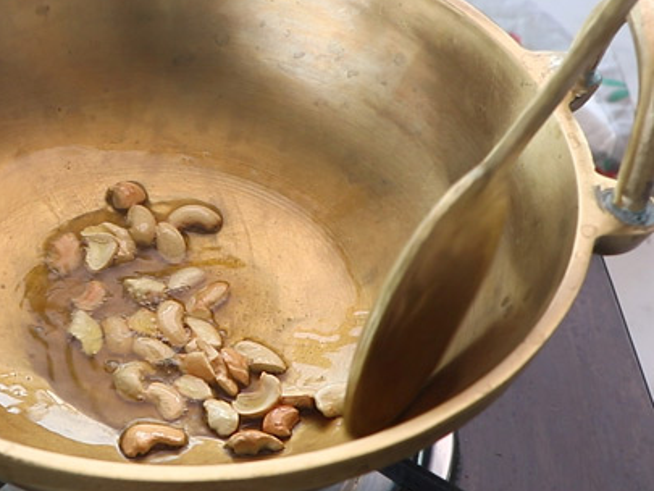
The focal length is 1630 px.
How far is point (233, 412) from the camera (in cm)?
61.7
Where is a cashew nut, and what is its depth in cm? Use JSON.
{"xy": [150, 438], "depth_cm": 60.0}
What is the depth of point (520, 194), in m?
0.60
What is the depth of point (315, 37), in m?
0.70
